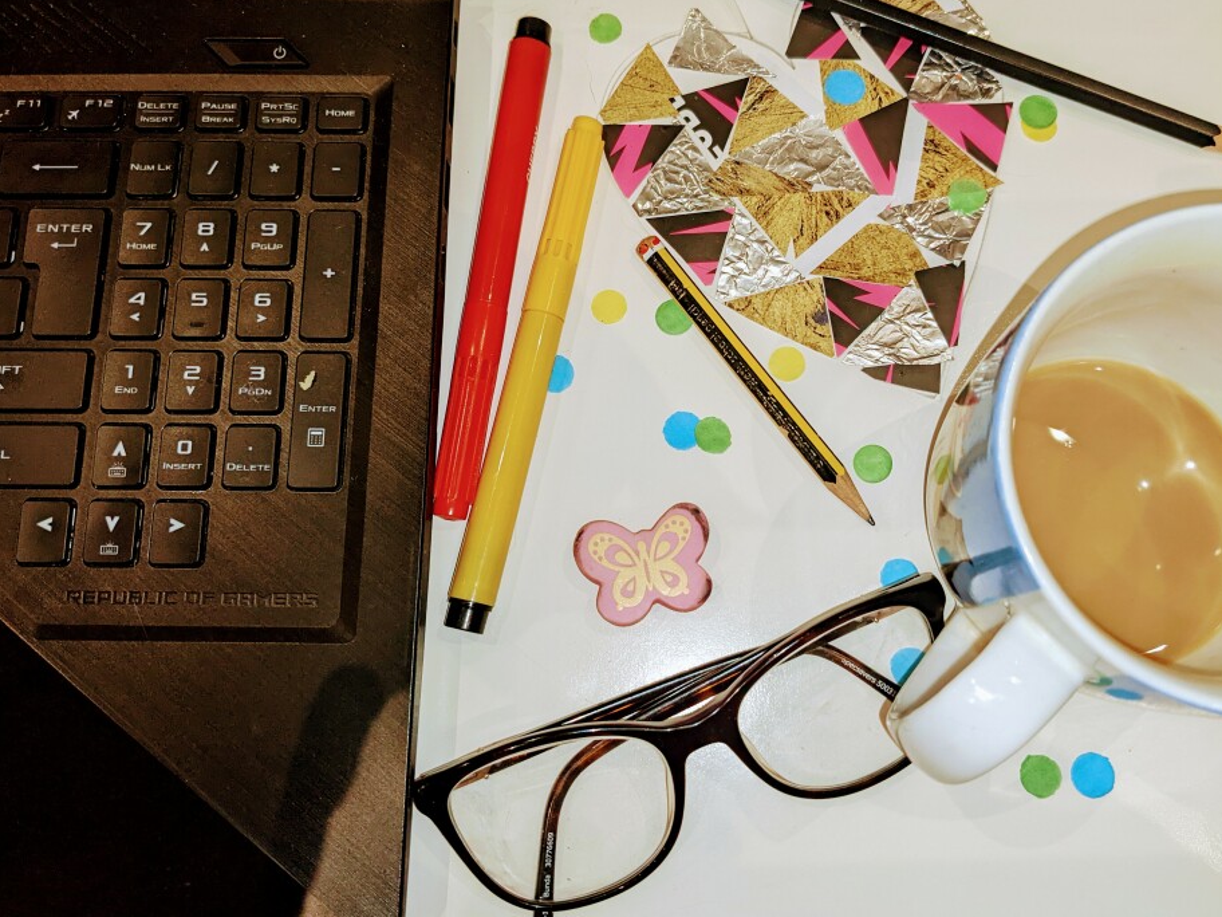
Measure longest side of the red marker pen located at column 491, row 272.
14 centimeters.
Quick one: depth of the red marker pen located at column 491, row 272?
33 centimeters.
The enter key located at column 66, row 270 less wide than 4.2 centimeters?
Yes.
